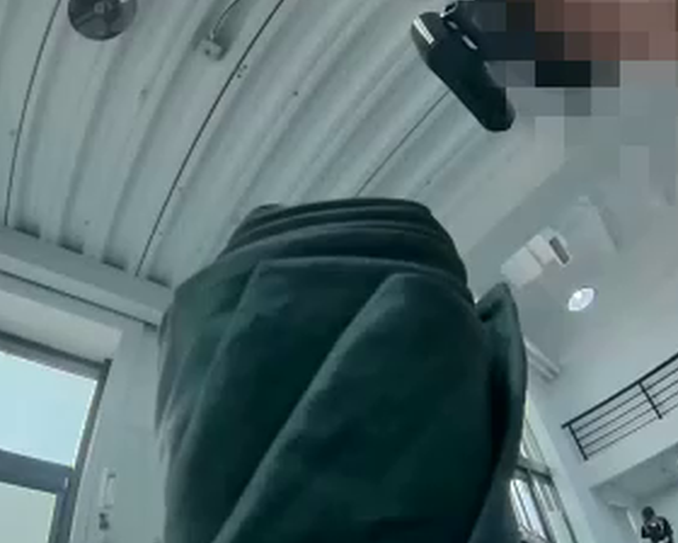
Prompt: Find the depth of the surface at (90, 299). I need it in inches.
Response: approximately 63.9 in

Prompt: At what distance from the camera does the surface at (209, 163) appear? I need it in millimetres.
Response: approximately 1616 mm

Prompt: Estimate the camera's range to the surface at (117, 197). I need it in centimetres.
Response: approximately 160.7 cm

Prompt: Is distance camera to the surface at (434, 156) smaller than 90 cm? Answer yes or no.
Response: no

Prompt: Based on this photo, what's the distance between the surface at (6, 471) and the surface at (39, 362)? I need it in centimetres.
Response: approximately 63.6 cm

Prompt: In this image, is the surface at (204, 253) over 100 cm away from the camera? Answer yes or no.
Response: yes

